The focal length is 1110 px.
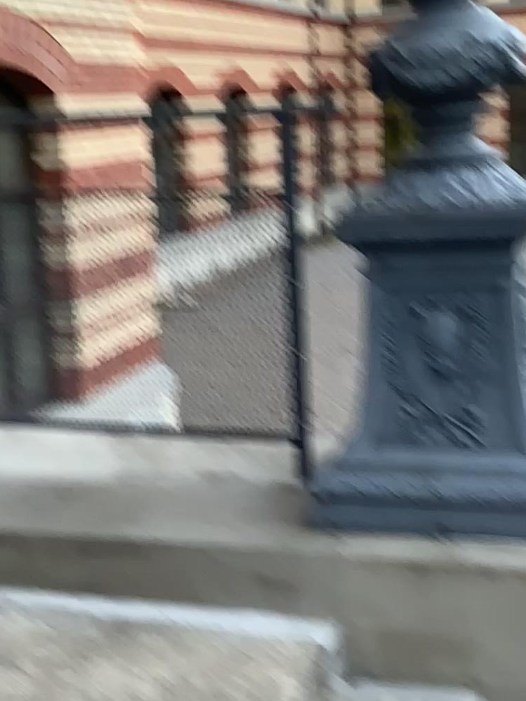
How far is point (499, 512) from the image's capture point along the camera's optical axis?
98.4 inches

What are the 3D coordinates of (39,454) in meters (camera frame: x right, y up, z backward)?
(-0.65, -0.30, -3.24)

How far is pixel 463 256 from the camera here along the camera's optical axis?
8.32 ft

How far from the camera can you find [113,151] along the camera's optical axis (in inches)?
117

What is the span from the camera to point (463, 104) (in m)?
2.50

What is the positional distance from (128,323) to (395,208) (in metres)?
0.92

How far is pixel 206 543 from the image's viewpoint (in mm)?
2648

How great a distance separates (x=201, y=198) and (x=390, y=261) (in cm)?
58

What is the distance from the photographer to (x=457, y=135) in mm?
2531

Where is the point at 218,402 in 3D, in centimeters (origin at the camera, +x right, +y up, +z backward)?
(-12, -14, -306)

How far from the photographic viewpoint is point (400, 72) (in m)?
2.47

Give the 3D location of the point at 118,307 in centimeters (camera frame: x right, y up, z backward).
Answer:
(-40, 12, -308)

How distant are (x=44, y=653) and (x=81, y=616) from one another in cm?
17

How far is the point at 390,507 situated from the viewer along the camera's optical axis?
2.59 m

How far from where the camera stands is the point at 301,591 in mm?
2590
